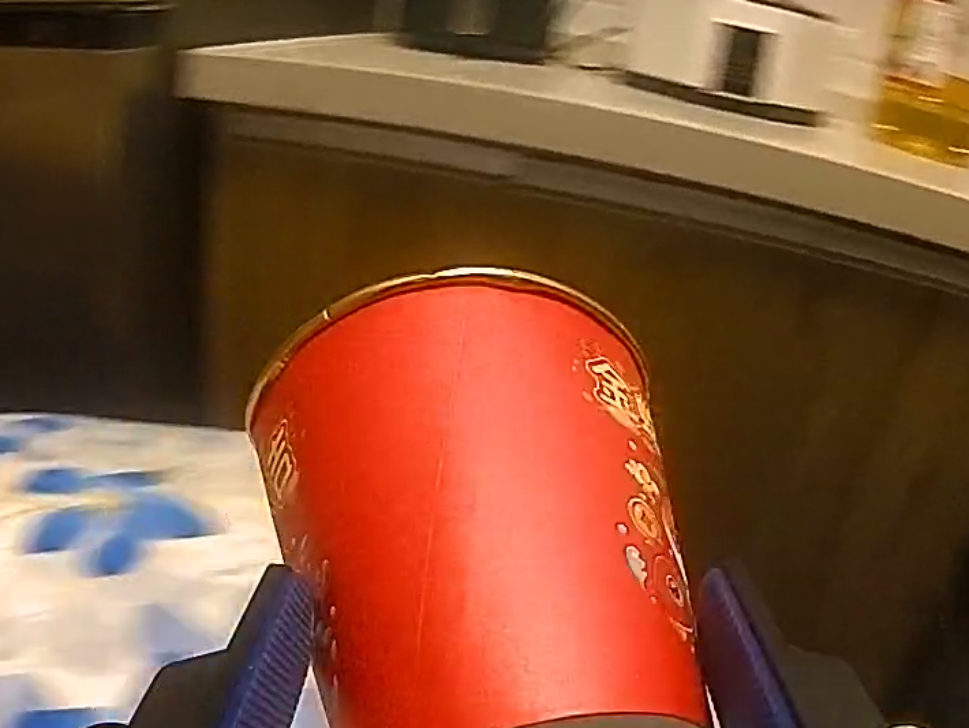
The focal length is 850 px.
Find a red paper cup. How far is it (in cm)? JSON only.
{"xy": [453, 439], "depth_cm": 12.3}
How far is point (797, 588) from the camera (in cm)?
88.6
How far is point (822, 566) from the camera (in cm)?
86.8
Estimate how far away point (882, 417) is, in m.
0.79
